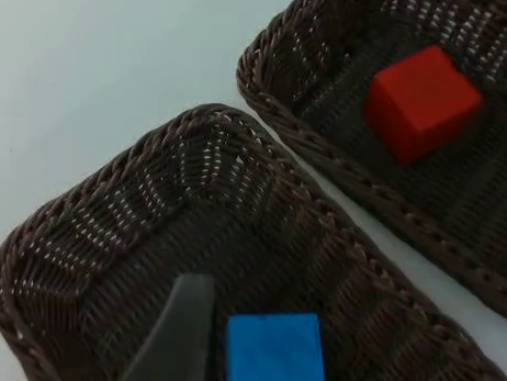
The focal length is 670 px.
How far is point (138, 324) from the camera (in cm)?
41.2
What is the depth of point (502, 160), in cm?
46.4
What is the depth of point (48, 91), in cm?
50.5
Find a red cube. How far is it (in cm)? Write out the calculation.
Pixel: (424, 100)
Edge pixels: (378, 133), (459, 72)
Size in pixels = √((459 - 378)² + (133 - 72)²) = 101 px
Real size ≈ 6.5 cm
Distance = focal length × real size / size in pixels = 670 × 6.5 / 101 = 43.1 cm
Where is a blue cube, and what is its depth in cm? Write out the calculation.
Pixel: (274, 348)
Edge pixels: (226, 346), (322, 346)
Size in pixels = 322 - 226 = 96 px
Real size ≈ 5.1 cm
Distance = focal length × real size / size in pixels = 670 × 5.1 / 96 = 35.6 cm
